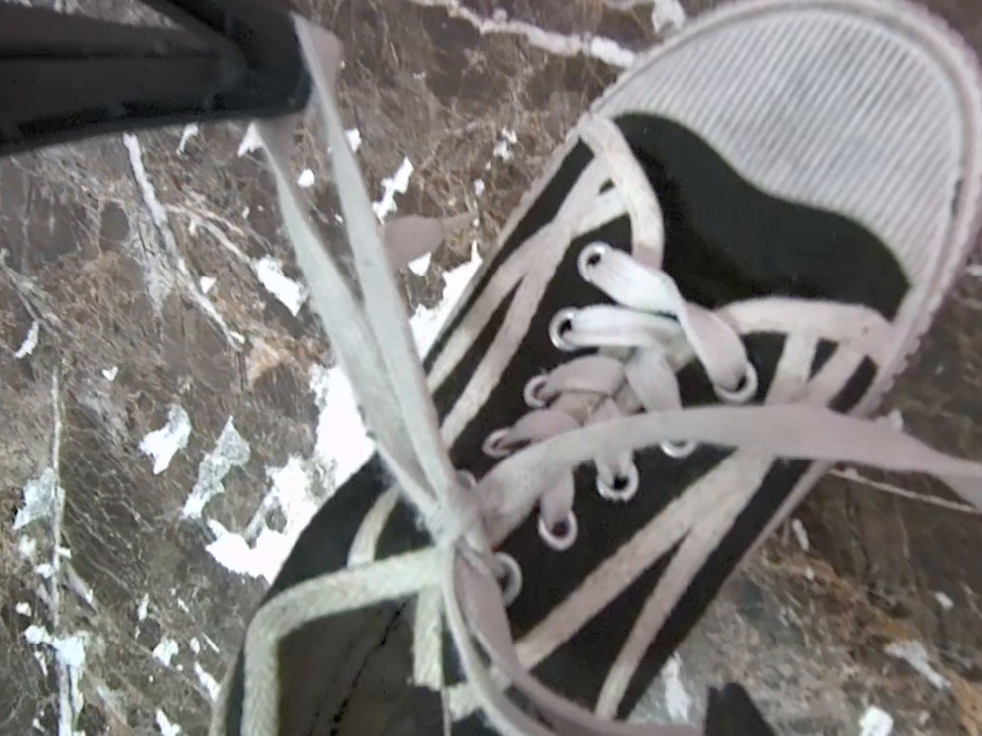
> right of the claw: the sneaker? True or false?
true
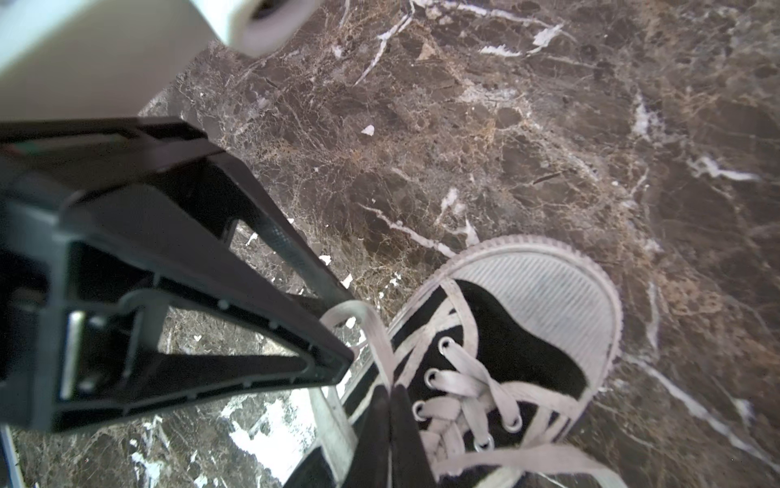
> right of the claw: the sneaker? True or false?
true
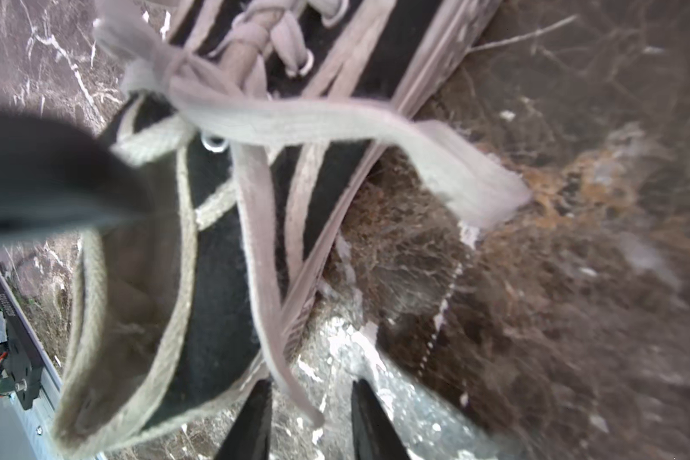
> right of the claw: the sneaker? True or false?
false
